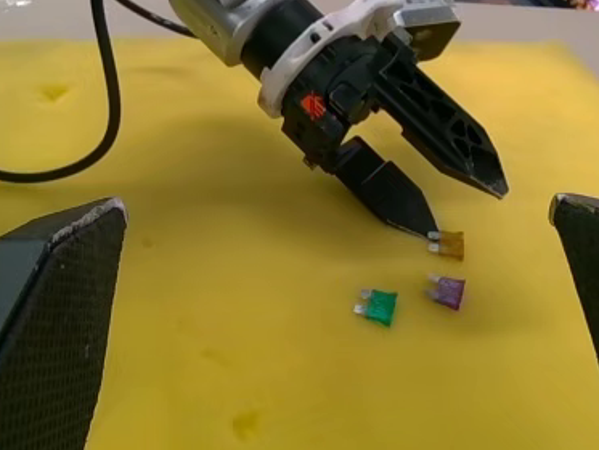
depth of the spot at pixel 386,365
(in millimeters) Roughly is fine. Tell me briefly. I'd estimate 275 millimeters.
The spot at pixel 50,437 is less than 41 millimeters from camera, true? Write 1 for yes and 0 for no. 0
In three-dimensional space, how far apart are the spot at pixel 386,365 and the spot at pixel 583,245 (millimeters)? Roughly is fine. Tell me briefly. Best guess: 186 millimeters.
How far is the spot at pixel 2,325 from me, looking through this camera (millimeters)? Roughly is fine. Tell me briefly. Approximately 64 millimeters.
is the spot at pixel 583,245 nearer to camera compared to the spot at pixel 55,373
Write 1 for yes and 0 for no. 0
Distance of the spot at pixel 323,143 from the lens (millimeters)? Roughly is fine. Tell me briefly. Depth: 303 millimeters.
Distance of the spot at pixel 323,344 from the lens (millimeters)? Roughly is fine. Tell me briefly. 277 millimeters.
